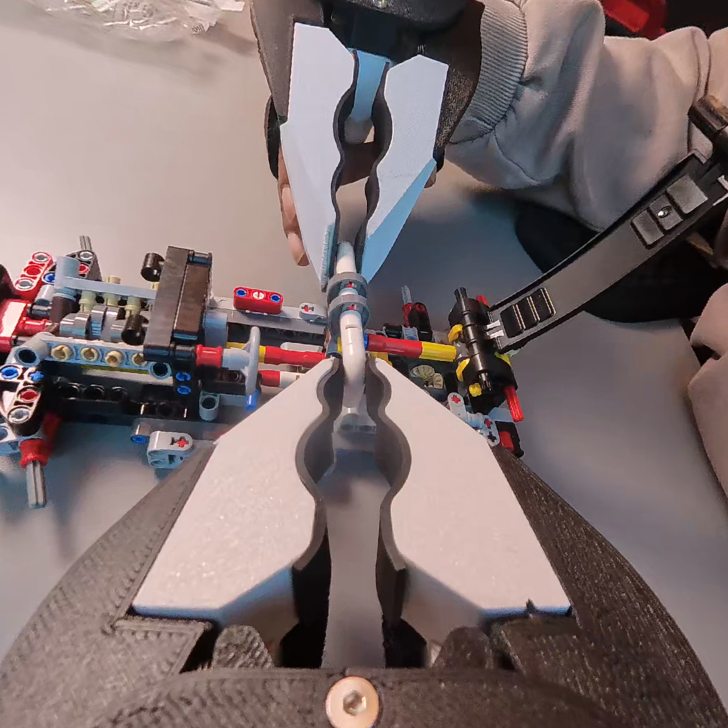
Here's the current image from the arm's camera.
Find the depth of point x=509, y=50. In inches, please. 11
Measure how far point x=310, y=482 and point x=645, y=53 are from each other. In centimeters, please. 38
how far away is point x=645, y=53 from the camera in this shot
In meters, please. 0.32
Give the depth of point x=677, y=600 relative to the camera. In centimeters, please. 19
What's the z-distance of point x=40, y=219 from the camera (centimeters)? 23
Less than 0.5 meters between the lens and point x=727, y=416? Yes.
